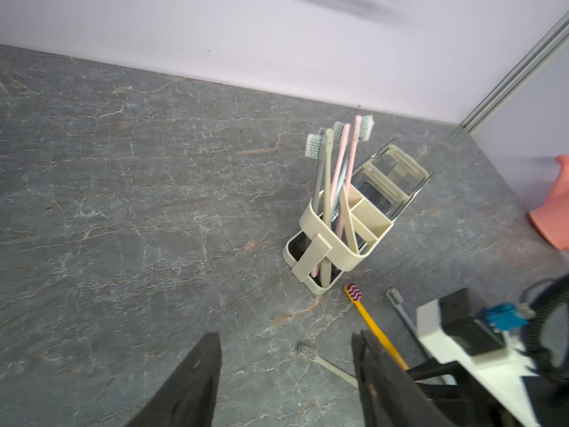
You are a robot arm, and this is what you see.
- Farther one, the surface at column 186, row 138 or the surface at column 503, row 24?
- The surface at column 503, row 24
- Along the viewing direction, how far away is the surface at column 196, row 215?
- 13.2 inches
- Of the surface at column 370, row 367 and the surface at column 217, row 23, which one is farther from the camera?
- The surface at column 217, row 23
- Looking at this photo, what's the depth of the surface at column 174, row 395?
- 2.7 inches
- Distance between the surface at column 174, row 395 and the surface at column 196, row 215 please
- 11.3 inches
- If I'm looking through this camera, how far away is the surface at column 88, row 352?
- 9.1 inches
